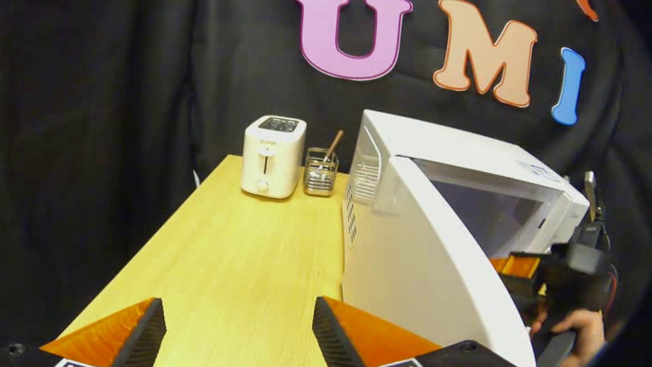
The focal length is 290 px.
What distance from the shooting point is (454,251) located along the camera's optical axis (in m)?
0.191

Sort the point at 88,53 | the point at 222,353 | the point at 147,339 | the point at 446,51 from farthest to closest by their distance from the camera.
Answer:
the point at 446,51 → the point at 88,53 → the point at 222,353 → the point at 147,339

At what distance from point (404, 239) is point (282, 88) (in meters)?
0.645

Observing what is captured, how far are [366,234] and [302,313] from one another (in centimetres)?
14.7

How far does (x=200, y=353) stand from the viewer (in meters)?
0.251

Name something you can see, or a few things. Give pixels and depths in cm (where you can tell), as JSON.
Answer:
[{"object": "small wire holder", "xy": [321, 172]}, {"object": "toaster", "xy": [273, 156], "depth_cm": 58.1}, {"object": "open door", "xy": [430, 270], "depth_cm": 20.7}, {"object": "table", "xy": [242, 298], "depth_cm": 35.2}]

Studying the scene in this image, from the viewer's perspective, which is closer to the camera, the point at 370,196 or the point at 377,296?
the point at 377,296

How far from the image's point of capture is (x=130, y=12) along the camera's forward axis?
1.349 feet

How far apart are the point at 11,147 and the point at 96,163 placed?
0.686ft

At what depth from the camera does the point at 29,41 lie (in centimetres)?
20.0

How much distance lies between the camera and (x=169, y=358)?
229 mm

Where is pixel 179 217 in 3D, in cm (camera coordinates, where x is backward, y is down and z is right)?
(-47.0, 7.4, -26.1)

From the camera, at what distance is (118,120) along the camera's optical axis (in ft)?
1.570

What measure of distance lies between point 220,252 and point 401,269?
0.957ft

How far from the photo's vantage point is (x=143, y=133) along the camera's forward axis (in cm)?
61.3

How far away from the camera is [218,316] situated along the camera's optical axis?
0.312 metres

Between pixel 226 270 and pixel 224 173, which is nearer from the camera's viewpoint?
pixel 226 270

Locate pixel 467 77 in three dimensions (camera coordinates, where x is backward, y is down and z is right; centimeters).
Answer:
(-68.2, -31.5, 41.6)
